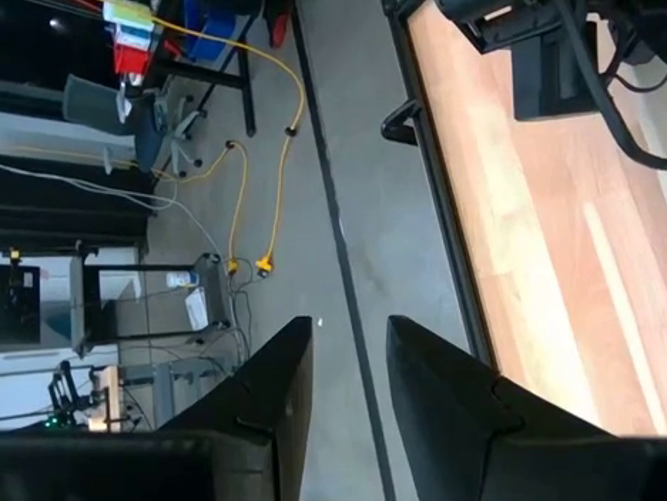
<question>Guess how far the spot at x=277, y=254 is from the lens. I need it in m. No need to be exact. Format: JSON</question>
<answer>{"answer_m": 2.8}</answer>
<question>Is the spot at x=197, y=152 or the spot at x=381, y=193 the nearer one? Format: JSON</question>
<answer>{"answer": "spot at x=381, y=193"}</answer>
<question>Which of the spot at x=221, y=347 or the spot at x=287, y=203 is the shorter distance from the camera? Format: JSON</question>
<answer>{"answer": "spot at x=287, y=203"}</answer>
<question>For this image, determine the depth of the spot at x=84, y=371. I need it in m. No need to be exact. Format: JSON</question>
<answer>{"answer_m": 3.0}</answer>
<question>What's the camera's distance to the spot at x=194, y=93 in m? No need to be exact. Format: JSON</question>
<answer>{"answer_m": 3.9}</answer>
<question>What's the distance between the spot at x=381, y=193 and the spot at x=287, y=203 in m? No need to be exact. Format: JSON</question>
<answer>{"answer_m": 0.8}</answer>
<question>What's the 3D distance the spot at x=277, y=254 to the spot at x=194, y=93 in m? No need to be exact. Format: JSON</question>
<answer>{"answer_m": 2.0}</answer>
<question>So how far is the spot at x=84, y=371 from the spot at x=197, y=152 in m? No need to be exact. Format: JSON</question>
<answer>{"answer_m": 2.0}</answer>
